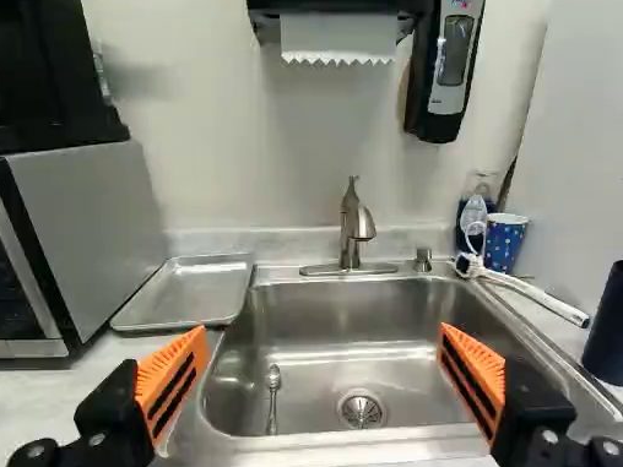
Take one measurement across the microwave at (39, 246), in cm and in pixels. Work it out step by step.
Real size: about 29.4 cm
Edges: (30, 154), (50, 356)
Size in pixels = sqrt((50 - 30)^2 + (356 - 154)^2) = 203 px
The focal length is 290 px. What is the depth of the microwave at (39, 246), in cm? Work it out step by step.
Depth = focal length * real size / size in pixels = 290 * 29.4 / 203 = 42.0 cm
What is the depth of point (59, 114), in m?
0.456
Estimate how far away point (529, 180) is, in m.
0.683
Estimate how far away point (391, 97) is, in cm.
70.7
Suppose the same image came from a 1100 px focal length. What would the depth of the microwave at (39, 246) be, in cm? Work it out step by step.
Depth = focal length * real size / size in pixels = 1100 * 29.4 / 203 = 159.3 cm
